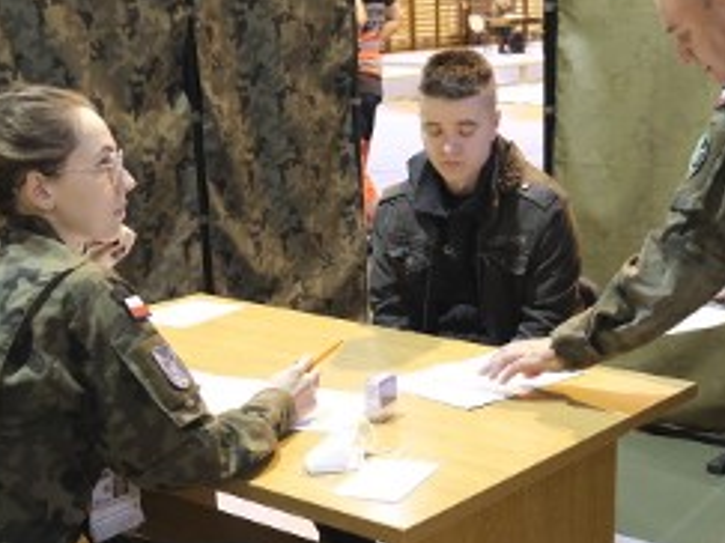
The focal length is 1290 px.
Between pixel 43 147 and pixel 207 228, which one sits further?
pixel 207 228

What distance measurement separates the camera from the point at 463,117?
2803mm

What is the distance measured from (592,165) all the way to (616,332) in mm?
2118

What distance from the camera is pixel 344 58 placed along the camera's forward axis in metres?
4.52

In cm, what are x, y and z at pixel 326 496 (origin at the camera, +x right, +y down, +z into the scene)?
(-5, 31, 179)

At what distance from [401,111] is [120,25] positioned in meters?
9.39

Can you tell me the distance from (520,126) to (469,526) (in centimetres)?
981

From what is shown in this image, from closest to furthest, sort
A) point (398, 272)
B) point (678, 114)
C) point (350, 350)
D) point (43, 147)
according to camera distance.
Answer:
1. point (43, 147)
2. point (350, 350)
3. point (398, 272)
4. point (678, 114)

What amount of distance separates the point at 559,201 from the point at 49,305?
147 cm

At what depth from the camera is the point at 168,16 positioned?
3.92 metres

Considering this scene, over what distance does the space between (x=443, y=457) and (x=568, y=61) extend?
96.8 inches

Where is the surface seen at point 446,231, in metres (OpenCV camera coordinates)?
(0.19, -0.09, 2.99)

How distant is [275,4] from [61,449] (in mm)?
2700

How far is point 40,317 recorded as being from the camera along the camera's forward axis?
174 centimetres

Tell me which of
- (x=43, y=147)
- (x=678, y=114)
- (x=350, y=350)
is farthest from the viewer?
(x=678, y=114)

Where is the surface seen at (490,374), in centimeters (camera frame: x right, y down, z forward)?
(23, 18, 226)

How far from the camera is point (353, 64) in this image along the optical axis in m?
4.55

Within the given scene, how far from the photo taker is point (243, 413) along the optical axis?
1.96 m

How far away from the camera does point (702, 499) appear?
3.60 metres

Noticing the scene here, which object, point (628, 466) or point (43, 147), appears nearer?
point (43, 147)

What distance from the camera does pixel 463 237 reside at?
297 cm

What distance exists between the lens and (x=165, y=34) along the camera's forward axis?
3918 mm

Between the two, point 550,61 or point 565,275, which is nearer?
point 565,275
